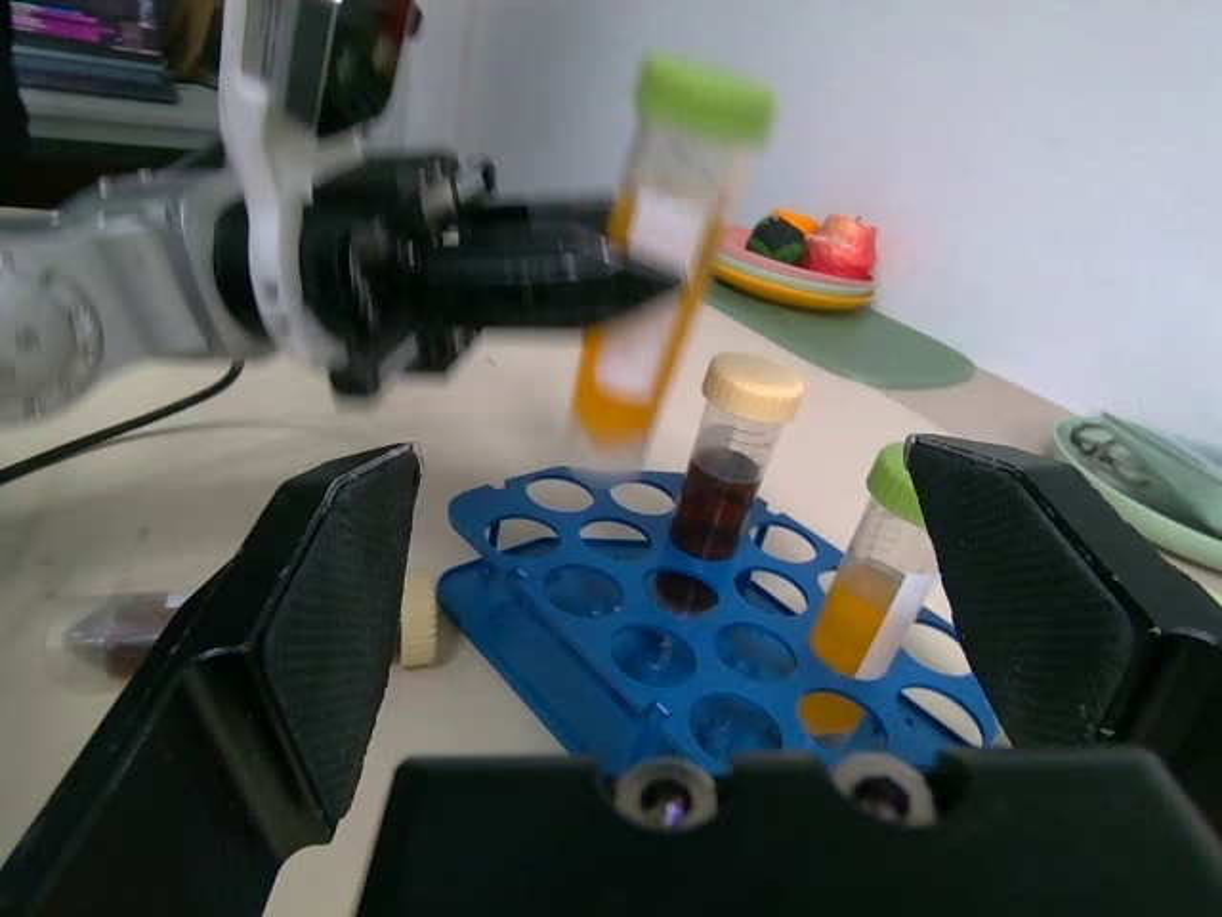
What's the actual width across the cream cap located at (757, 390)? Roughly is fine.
3 cm
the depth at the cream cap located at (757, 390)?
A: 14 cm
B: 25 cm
B
